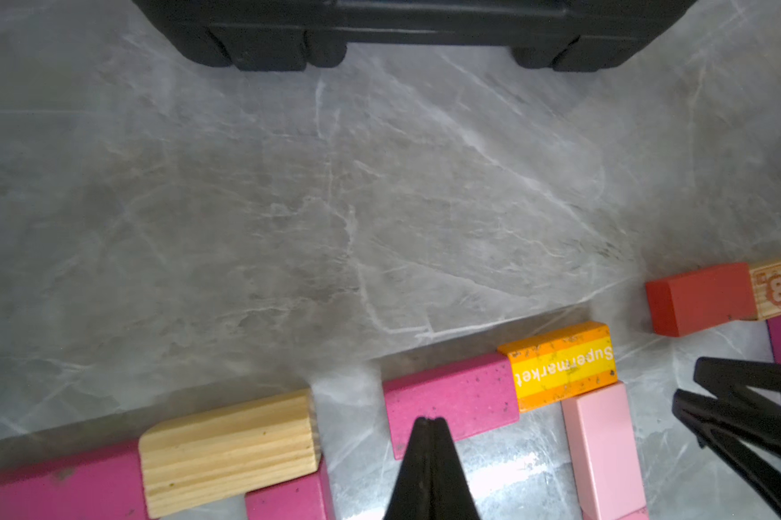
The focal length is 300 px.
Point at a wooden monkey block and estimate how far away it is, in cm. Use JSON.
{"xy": [216, 454], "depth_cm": 11.6}
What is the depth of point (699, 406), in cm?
12.7
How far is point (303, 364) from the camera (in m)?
0.14
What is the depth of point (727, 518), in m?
0.18
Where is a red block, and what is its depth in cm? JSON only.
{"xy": [697, 299], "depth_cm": 17.0}
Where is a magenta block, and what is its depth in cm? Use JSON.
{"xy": [467, 393], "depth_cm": 13.7}
